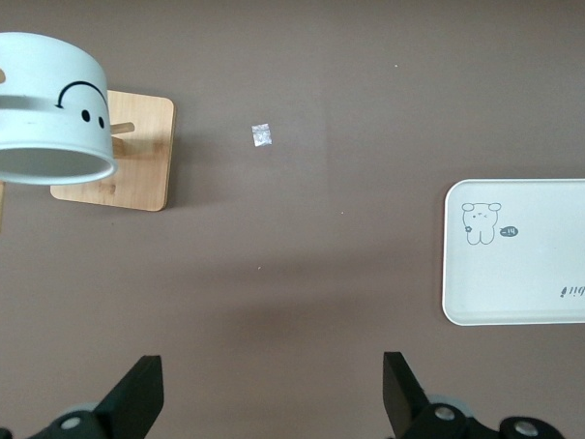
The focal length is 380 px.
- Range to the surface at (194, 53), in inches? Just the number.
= 21.0
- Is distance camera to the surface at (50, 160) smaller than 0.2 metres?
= No.
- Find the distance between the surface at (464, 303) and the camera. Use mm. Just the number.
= 563
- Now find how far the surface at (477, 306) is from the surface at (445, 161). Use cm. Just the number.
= 22.5
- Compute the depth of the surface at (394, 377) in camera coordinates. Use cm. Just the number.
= 12.9
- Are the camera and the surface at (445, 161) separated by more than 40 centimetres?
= Yes.
